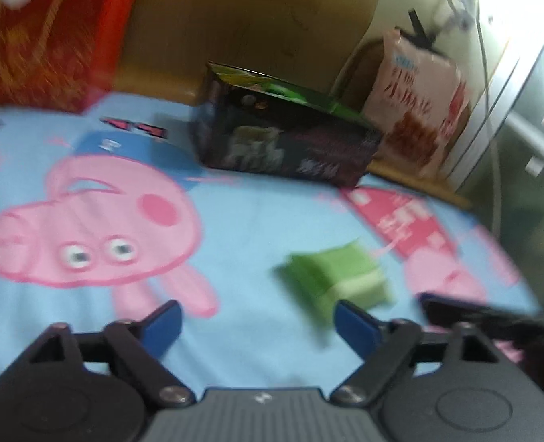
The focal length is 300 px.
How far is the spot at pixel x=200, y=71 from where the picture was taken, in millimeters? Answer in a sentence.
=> Measured from the camera, the spot at pixel x=200, y=71 is 402 mm away.
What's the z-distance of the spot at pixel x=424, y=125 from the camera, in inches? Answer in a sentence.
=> Seen from the camera, the spot at pixel x=424, y=125 lies at a depth of 17.7 in.
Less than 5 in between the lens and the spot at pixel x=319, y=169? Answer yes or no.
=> no
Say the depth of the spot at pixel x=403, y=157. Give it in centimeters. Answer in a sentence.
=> Seen from the camera, the spot at pixel x=403, y=157 lies at a depth of 48.0 cm.
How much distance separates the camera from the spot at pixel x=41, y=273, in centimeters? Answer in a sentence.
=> The range from the camera to the spot at pixel x=41, y=273 is 12.8 cm.
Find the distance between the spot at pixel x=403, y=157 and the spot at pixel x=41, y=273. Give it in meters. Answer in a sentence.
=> Measured point to point, the spot at pixel x=403, y=157 and the spot at pixel x=41, y=273 are 0.522 m apart.
